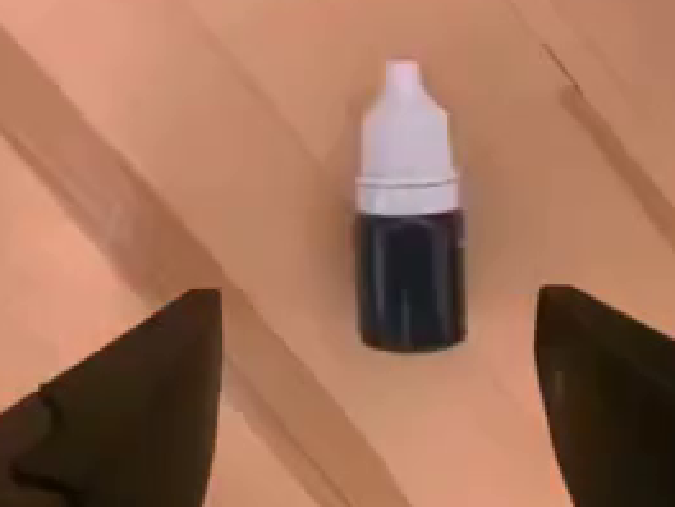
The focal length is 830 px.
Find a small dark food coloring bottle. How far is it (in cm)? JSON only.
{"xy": [410, 218], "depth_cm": 13.7}
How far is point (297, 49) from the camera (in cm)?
15.1
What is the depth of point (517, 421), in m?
0.157
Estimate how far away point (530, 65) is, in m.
0.148
